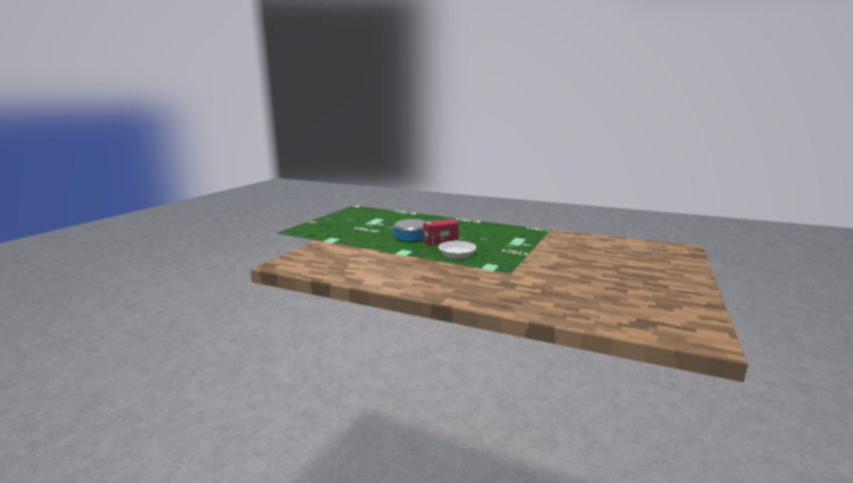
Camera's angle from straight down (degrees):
72
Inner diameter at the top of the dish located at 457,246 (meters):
0.074
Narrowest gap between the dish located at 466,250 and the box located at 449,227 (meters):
0.029
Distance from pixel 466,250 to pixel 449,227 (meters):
0.073
